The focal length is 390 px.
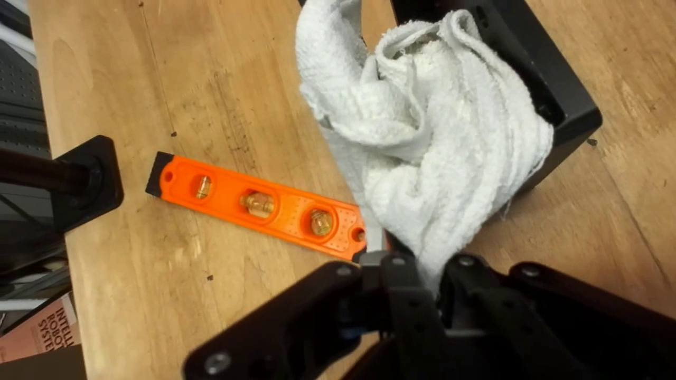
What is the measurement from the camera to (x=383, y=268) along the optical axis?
124mm

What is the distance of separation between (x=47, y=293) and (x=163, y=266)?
124.8 cm

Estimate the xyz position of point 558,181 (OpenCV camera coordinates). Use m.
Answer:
(0.146, -0.007, 0.258)

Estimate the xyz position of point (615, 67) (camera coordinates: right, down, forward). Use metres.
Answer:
(0.183, -0.083, 0.257)

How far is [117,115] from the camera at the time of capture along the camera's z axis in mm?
388

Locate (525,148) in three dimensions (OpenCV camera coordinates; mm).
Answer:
(61, -15, 128)

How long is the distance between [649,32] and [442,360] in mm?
290

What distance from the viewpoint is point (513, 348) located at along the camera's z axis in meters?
0.082

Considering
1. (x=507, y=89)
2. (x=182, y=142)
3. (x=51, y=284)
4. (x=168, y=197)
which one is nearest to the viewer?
(x=507, y=89)

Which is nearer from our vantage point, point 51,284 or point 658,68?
point 658,68

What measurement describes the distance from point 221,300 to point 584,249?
270mm

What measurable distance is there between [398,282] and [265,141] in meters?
0.243

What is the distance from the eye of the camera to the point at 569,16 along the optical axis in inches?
10.66

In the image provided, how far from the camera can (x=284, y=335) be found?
0.305ft

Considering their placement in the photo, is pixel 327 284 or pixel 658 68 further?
pixel 658 68

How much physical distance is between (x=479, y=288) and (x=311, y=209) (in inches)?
7.70

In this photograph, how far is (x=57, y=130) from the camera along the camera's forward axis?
0.411 meters

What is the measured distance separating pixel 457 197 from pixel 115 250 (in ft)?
1.135

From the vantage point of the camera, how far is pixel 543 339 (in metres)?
0.084

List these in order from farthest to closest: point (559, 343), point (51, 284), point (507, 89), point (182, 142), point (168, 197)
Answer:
point (51, 284) > point (182, 142) > point (168, 197) > point (507, 89) > point (559, 343)

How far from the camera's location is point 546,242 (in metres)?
0.255

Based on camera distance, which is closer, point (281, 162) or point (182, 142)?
point (281, 162)

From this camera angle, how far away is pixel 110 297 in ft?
1.172
